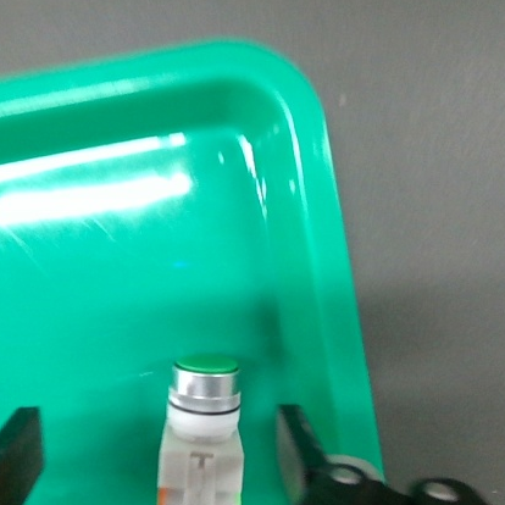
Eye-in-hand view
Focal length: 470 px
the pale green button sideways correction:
15 mm to the right
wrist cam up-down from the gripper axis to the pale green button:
6 mm down
